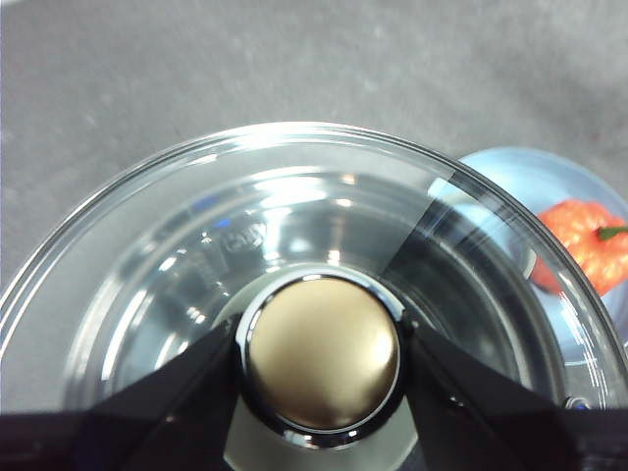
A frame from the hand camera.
Input: From the camera, how far is the lid at [177, 285] in centimeters? No need to be exact. Number only.
Output: 20
Input: Estimate the depth separation of the blue plate at [530, 182] relative to the pumpkin at [585, 230]. Answer in centimeters. No need to be exact. Number only.
Output: 9
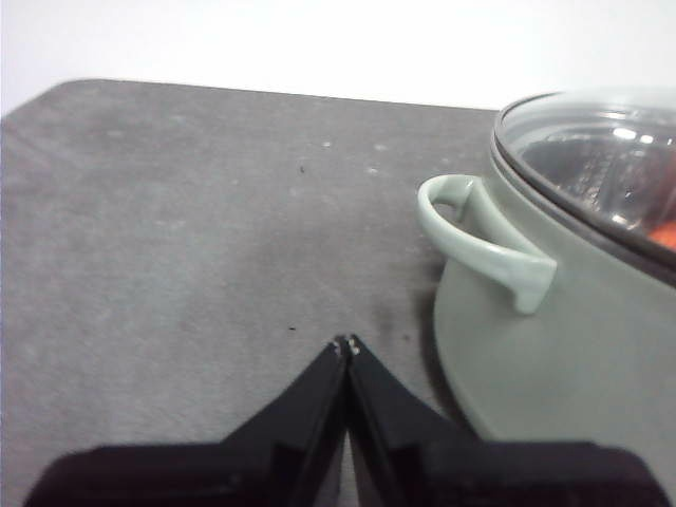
Input: From the camera, how far is the lid at [603, 158] in centimeters? No need to be exact. Number only.
Output: 30
Input: Estimate the depth separation of the spot at [367, 166] relative to the spot at [575, 106]. Answer in centimeters. No need to be exact. Number only.
Output: 24
